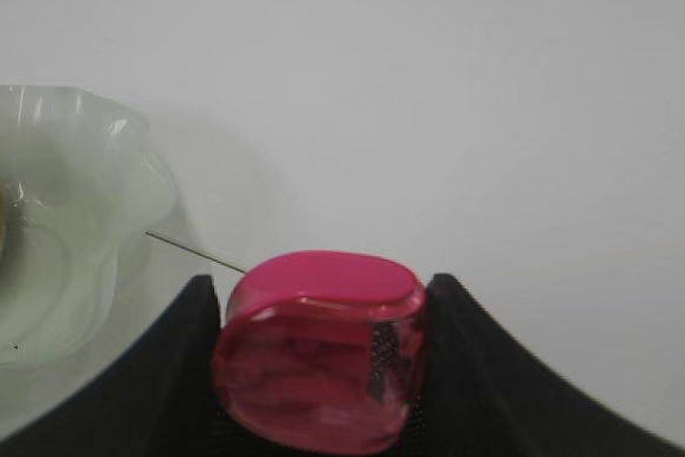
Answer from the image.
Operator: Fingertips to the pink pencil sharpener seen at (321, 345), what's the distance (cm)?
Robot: Close to 2.1 cm.
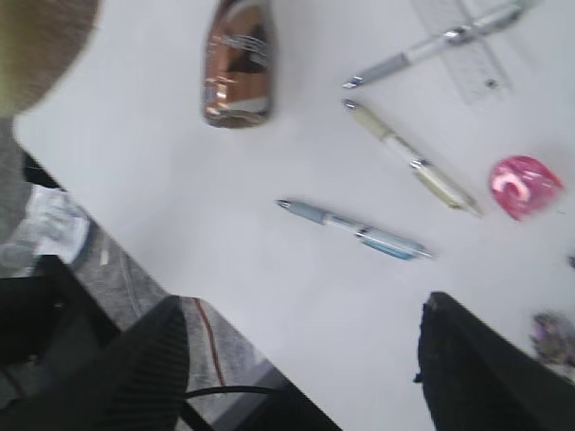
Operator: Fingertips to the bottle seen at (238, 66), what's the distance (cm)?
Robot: Close to 31.6 cm.
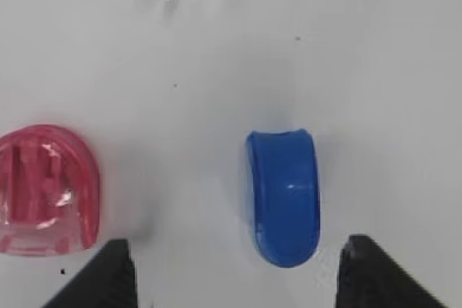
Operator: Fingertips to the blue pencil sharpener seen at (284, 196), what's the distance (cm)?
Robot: Close to 4.5 cm.
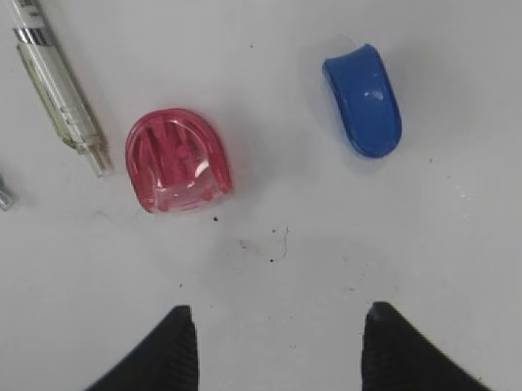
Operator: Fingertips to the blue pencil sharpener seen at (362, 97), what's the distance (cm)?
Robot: Close to 8.2 cm.
